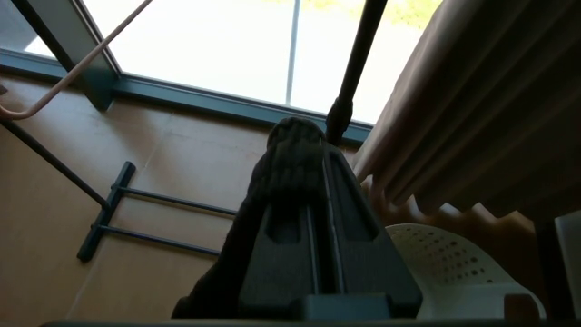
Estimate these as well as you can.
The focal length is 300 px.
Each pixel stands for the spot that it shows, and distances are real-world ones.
dist pixel column 103, row 94 to pixel column 88, row 224: 0.61 metres.
pixel column 184, row 95 z-depth: 1.39 metres.
pixel column 227, row 57 depth estimate: 1.35 metres.
pixel column 201, row 181 range from camera: 1.23 metres.
